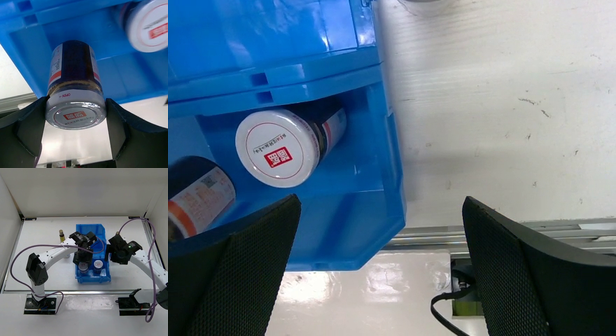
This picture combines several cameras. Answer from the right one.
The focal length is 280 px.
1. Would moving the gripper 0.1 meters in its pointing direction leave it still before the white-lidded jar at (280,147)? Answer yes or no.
no
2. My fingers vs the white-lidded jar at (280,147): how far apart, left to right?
It comes to 75 millimeters to the left.
